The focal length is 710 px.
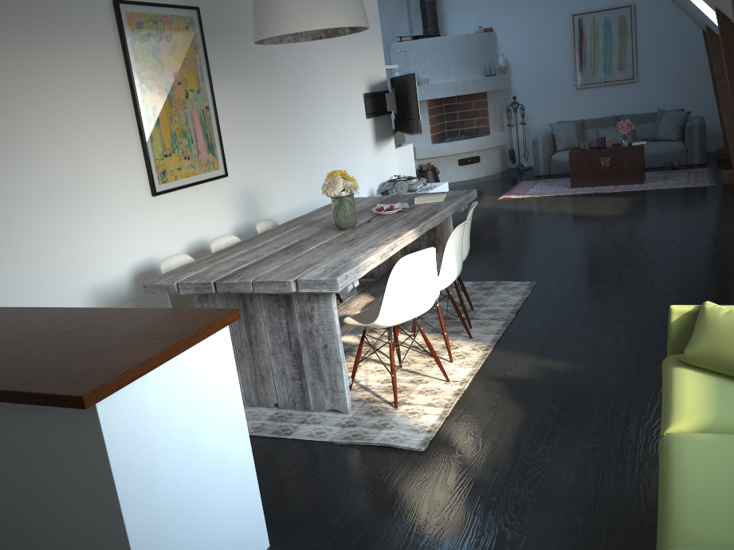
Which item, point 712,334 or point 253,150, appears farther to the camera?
point 253,150

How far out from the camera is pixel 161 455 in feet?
6.95

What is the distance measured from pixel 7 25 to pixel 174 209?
1489 millimetres

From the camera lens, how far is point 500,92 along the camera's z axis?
12.0 m

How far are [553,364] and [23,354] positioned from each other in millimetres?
2697

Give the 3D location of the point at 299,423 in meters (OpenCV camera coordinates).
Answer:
(-0.34, 0.75, 3.60)

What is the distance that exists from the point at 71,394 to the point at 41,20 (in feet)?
8.80

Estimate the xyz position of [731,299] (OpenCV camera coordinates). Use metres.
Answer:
(2.34, 0.16, 4.53)

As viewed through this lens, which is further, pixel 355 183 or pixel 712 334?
pixel 355 183

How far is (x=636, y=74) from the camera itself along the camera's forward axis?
11.2 metres

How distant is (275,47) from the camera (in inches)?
229

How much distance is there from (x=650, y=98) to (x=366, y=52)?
5898 millimetres

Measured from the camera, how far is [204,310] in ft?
8.16

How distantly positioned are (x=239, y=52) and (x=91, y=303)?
7.78 feet

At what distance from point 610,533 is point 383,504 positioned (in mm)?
854

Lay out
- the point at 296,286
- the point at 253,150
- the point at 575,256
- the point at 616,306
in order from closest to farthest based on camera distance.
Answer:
the point at 296,286 < the point at 616,306 < the point at 253,150 < the point at 575,256

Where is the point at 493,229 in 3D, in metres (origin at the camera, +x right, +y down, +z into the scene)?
(1.36, -0.49, 7.57)

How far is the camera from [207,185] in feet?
16.4

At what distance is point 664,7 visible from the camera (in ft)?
35.4

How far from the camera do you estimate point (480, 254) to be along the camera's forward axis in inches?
259

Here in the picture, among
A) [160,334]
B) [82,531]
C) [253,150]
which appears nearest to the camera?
[82,531]

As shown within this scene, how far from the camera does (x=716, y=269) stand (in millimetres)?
5191
